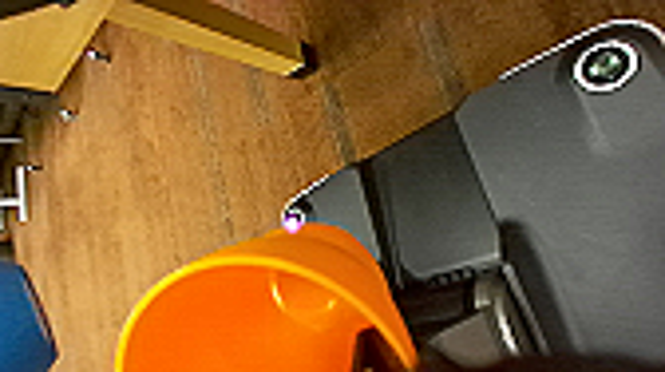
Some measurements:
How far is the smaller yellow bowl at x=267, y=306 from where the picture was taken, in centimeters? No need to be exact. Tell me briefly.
Approximately 20 centimetres.

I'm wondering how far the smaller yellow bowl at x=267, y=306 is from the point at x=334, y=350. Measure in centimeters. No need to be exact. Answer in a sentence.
I'd say 4 centimetres.

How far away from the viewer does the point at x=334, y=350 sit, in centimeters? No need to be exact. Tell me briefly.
Around 19 centimetres.

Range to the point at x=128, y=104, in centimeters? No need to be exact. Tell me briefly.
180 centimetres or so.

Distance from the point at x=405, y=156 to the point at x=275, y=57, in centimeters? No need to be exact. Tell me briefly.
Roughly 50 centimetres in a straight line.

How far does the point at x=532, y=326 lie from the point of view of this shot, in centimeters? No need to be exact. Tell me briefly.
Looks like 40 centimetres.

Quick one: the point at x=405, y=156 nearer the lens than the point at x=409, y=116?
Yes.

